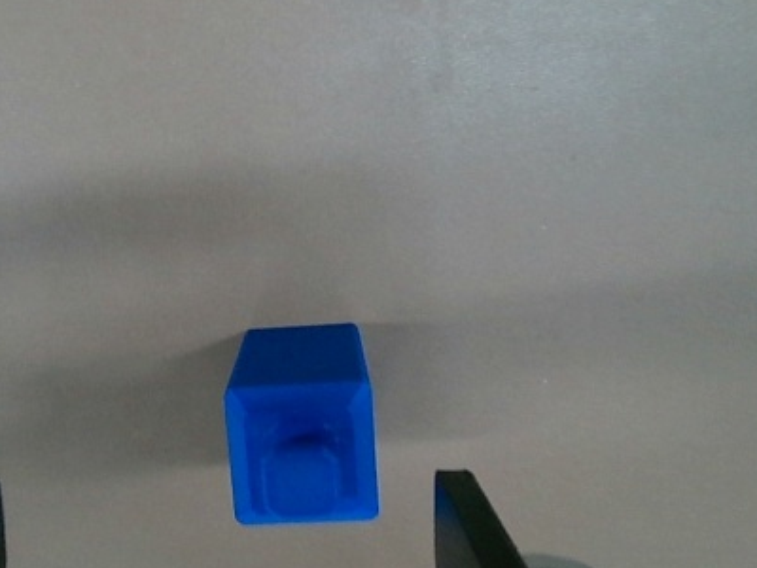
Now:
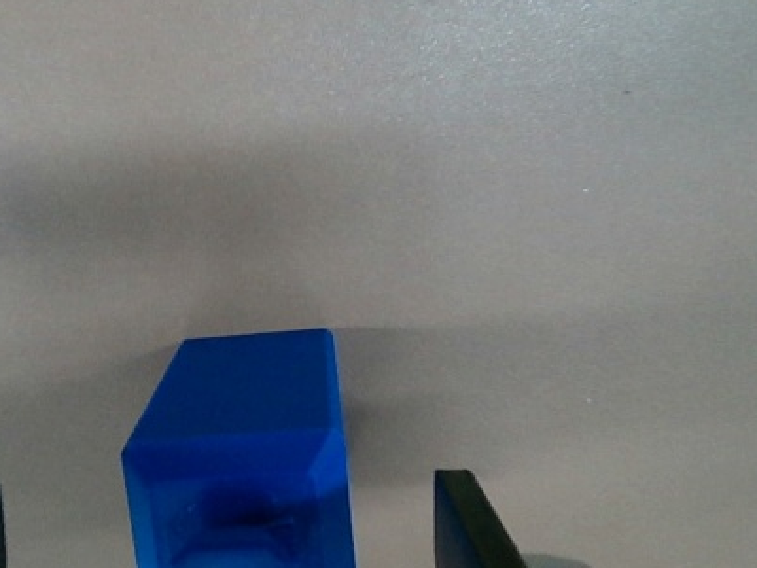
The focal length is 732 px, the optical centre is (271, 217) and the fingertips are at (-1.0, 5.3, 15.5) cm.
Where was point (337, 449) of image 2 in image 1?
[368, 396]
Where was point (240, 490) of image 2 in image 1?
[304, 418]
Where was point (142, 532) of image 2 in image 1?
[236, 444]
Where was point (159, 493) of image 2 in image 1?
[250, 419]
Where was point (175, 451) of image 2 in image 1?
[260, 394]
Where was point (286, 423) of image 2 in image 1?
[333, 378]
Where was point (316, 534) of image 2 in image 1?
[353, 450]
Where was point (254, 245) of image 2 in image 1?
[297, 260]
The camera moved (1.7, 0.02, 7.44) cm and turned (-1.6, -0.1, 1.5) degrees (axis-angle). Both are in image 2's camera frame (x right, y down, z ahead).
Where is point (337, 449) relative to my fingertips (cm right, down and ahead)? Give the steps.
Same point in image 1: (368, 396)
Lens distortion: small
Corrected for the turn = (368, 396) rotated by (1.6, 0.1, -1.5) degrees = (373, 372)
Disparity in y = 372 - 449 = -77 px
Pixels from centre = 372 - 217 = 155 px
Depth = (focal length * move down - pixels from centre * move ahead) / disparity = (732 * 0.02 - 155 * 7.44) / (-77) = (14.64 - 1153.2) / (-77) = -1138.56 / (-77) = 14.8 cm
Right of the camera = (x - centre x) * depth / focal length = (337 - 271) * 14.8 / 732 = 1.3 cm
Down from the camera = (y - centre y) * depth / focal length = (449 - 217) * 14.8 / 732 = 4.7 cm
From the fingertips = (right, down, depth) - fingertips = (1.3, 4.7, 14.8) - (-1.0, 5.3, 15.5) = (2.3, -0.6, -0.7) cm
Would closing now pinch that exact spot? maybe
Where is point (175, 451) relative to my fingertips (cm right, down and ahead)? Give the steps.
Same point in image 1: (260, 394)
Lens distortion: small
Corrected for the turn = (260, 394) rotated by (1.6, 0.1, -1.5) degrees = (266, 373)
Disparity in x = 266 - 175 = 91 px
Pixels from centre = 266 - 271 = -5 px
Depth = (focal length * move right - pixels from centre * move ahead) / disparity = (732 * 1.7 - (-5) * 7.44) / 91 = (1244.4 - (-37.2)) / 91 = 1281.6 / 91 = 14.1 cm
Right of the camera = (x - centre x) * depth / focal length = (175 - 271) * 14.1 / 732 = -1.8 cm
Down from the camera = (y - centre y) * depth / focal length = (451 - 217) * 14.1 / 732 = 4.5 cm
From the fingertips = (right, down, depth) - fingertips = (-1.8, 4.5, 14.1) - (-1.0, 5.3, 15.5) = (-0.8, -0.8, -1.4) cm
Would closing now pinch that exact spot? yes
